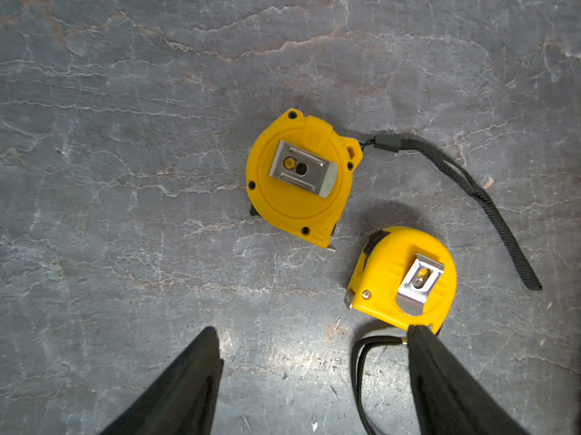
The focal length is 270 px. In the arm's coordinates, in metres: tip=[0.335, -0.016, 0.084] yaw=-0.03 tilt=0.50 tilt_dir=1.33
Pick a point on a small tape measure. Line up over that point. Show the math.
Small tape measure: at (403, 285)
Spot straight below the gripper: (297, 280)
Offset right in the image ≈ 0.059 m
Offset up in the image ≈ 0.002 m
Image right, in the arm's axes = (cos(yaw), sin(yaw)) = (cos(-0.03), sin(-0.03)) = (1.000, -0.030)
Image up, in the arm's axes = (-sin(yaw), cos(yaw)) = (0.030, 1.000)
Move = offset right × image right + offset up × image up = 0.059 × (1.000, -0.030) + 0.002 × (0.030, 1.000) = (0.059, 0.000) m
New position = tip + move = (0.335, -0.016) + (0.059, 0.000) = (0.394, -0.016) m
Length of the move = √(0.059² + 0.000²) = 0.059 m
Already lined up (within 0.02 m)? 0.059 ≥ 0.02, so no
